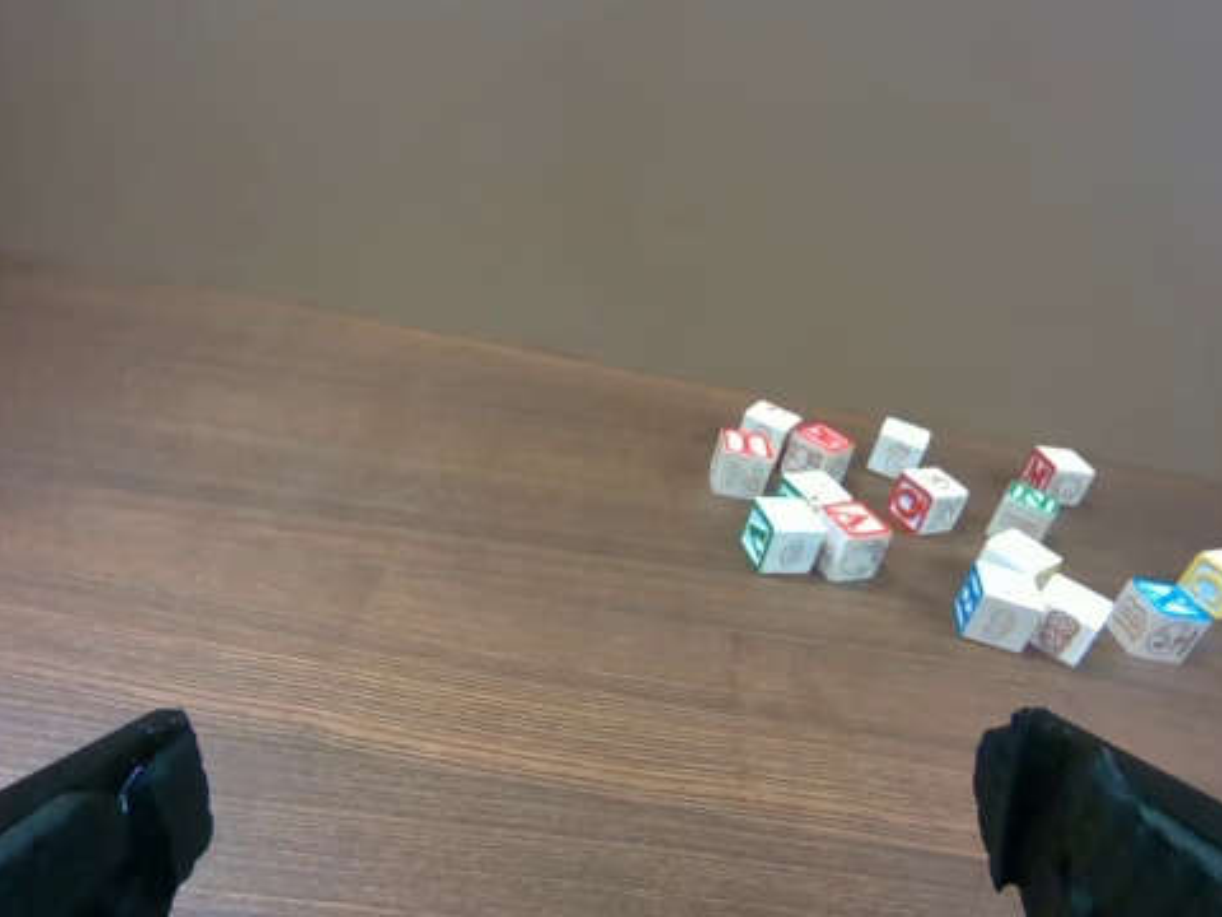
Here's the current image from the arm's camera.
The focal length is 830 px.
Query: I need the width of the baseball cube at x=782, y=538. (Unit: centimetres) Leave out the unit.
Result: 4.2
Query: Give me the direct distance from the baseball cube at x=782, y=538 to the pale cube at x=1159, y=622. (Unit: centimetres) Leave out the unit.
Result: 19.9
